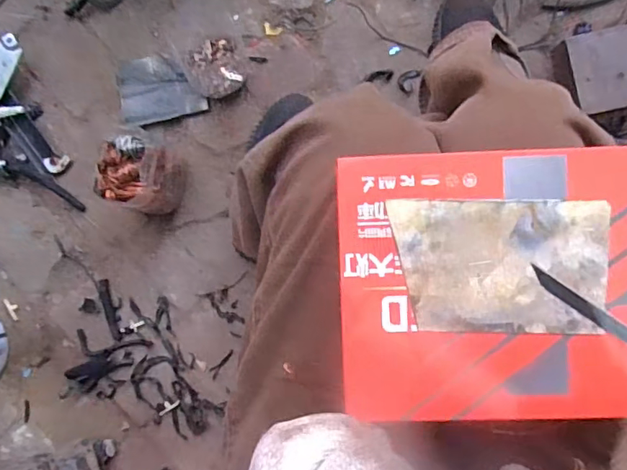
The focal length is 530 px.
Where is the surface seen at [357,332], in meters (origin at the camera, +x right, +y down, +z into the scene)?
(0.025, 0.055, 0.298)

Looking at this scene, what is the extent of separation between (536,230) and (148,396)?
72.0 centimetres

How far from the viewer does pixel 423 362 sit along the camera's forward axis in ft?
0.972

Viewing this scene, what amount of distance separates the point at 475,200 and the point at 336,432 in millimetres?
167

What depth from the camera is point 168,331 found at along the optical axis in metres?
0.848

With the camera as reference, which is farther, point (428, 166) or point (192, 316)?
point (192, 316)

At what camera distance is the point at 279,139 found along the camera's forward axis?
0.393 m

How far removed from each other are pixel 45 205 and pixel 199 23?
39.2 centimetres

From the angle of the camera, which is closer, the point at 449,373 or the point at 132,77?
the point at 449,373

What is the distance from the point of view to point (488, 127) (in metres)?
0.365

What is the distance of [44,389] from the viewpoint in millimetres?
866

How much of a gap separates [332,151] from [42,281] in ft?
2.290

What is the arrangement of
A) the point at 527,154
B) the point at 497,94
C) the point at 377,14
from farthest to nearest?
1. the point at 377,14
2. the point at 497,94
3. the point at 527,154

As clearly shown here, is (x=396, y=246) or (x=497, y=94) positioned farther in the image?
(x=497, y=94)

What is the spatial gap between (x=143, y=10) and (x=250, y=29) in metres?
0.183

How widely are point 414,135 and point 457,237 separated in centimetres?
10.8

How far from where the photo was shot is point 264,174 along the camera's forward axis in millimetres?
402

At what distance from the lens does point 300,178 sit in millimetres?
377

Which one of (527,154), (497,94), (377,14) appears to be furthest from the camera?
(377,14)

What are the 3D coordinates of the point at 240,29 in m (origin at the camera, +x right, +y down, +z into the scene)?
(-0.118, -0.330, 0.845)

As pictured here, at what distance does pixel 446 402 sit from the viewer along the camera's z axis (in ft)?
0.972

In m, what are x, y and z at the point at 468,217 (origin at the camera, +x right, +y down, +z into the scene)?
(0.086, -0.010, 0.292)

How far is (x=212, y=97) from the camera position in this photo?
823 millimetres
